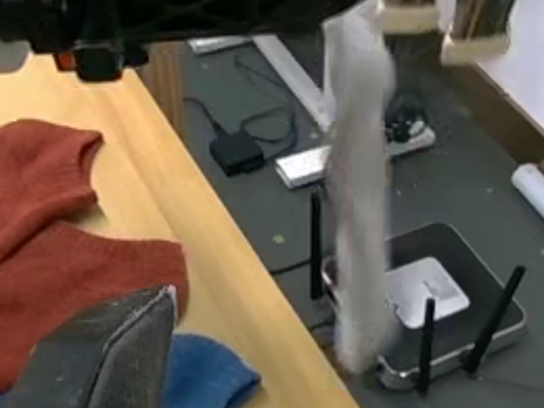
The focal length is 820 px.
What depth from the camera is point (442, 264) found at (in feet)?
3.92

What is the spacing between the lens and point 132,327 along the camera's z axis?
0.296 ft

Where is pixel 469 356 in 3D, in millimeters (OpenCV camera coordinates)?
(266, 204, 1083)

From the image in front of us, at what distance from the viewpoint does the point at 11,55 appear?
256mm

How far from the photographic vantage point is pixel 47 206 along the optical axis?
456 mm

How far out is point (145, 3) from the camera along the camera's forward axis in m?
0.23

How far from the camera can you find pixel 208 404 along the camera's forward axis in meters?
0.37

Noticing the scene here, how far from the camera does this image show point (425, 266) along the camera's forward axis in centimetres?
119.6

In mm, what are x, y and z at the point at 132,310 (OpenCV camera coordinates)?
(-16, 12, 93)

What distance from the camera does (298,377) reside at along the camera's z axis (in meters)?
0.39

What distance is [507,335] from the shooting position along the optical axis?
113.7 centimetres

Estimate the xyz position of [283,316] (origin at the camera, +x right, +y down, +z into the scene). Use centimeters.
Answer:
(0.6, 5.7, 41.5)
